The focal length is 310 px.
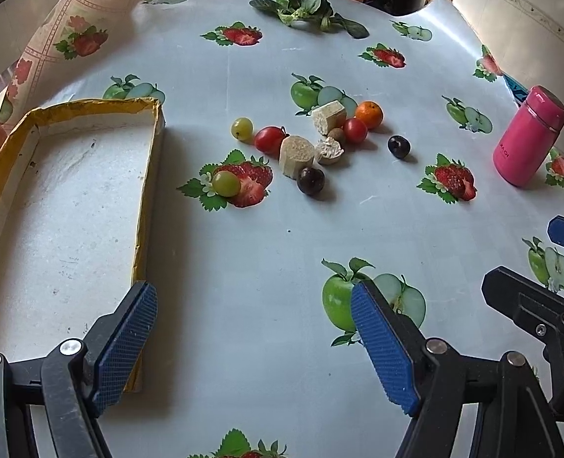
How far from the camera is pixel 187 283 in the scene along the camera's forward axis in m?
0.239

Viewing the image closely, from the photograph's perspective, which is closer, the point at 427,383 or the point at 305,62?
the point at 427,383

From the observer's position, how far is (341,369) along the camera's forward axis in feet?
0.688

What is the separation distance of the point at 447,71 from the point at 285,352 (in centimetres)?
55.0

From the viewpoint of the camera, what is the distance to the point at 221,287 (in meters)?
0.241

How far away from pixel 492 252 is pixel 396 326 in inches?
10.52

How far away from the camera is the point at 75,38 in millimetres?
340

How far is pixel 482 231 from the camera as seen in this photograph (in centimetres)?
28.9

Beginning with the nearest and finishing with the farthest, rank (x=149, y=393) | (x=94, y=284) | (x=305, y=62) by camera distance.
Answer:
1. (x=149, y=393)
2. (x=94, y=284)
3. (x=305, y=62)

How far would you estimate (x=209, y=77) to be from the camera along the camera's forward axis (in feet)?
1.183

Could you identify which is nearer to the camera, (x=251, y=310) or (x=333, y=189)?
(x=251, y=310)

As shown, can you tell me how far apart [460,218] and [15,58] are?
1596 mm

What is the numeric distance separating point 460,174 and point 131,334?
1.251ft

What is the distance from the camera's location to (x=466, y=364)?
0.070 metres

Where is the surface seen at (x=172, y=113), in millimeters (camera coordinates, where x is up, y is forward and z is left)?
(141, 336, 133)

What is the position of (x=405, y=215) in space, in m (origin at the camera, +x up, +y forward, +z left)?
(0.012, 0.295, -0.127)

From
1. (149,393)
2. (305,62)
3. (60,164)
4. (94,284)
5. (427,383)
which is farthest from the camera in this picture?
(305,62)

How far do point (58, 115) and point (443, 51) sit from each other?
0.686m

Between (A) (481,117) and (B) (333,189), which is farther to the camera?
(A) (481,117)

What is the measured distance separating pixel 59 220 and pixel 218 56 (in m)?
0.300

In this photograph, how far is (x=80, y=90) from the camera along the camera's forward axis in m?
0.331

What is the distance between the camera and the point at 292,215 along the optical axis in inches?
11.23

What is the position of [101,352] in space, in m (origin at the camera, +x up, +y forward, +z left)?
(-0.037, 0.072, 0.051)
